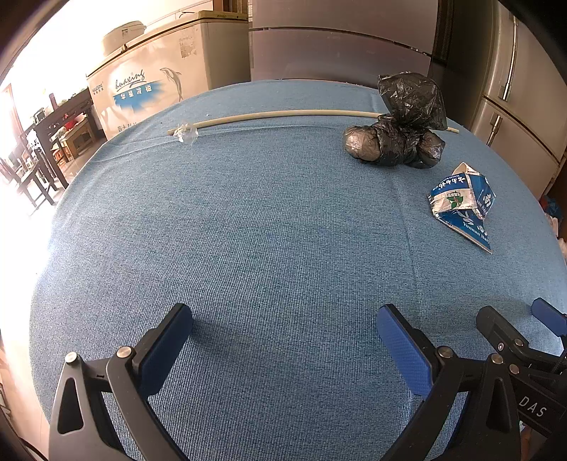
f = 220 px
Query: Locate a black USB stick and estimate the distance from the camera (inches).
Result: black USB stick not visible
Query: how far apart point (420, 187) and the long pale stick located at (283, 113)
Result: 8.0 in
